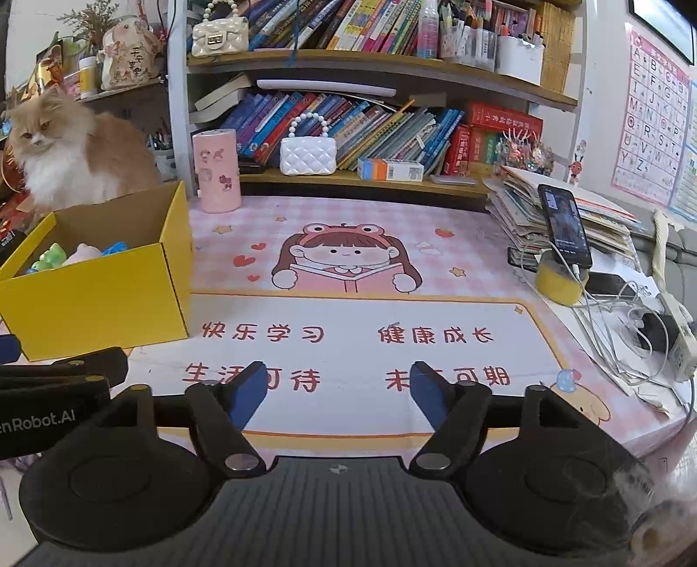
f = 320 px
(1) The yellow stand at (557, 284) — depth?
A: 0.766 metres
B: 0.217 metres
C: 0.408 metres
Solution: C
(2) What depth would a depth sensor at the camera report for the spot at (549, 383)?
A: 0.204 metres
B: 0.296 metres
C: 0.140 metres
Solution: B
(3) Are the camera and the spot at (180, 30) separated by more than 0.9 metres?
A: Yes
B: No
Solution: B
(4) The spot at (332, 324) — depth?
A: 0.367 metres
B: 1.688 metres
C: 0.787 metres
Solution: A
